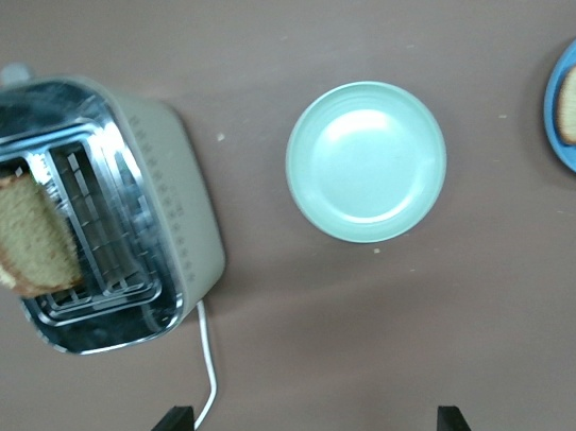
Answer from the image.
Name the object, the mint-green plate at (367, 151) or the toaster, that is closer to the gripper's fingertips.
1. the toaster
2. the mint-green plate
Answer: 1
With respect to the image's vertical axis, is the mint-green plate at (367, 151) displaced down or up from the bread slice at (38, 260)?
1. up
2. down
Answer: 1
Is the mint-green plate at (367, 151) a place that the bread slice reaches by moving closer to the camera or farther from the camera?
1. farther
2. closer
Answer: 1
